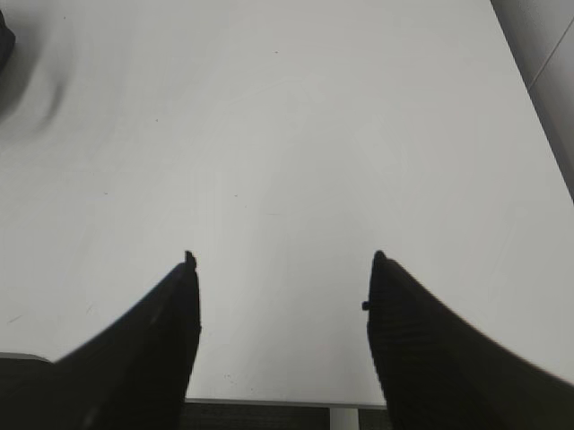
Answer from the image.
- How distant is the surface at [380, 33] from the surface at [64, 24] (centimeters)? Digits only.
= 38.2
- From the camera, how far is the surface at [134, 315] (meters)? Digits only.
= 0.089
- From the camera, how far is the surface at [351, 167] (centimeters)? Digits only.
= 42.9
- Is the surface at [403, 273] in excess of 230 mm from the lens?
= no
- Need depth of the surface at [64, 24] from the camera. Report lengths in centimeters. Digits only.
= 52.7
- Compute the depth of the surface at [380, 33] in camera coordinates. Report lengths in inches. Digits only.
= 21.7
